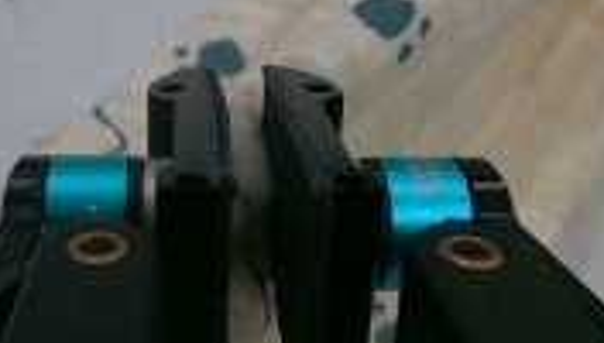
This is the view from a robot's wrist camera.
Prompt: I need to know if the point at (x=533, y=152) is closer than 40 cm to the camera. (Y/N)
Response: Y

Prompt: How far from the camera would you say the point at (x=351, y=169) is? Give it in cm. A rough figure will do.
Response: Close to 8 cm.

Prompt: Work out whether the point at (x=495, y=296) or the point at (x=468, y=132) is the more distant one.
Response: The point at (x=468, y=132), by depth.

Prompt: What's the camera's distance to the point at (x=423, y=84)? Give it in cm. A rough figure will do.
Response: About 14 cm from the camera.

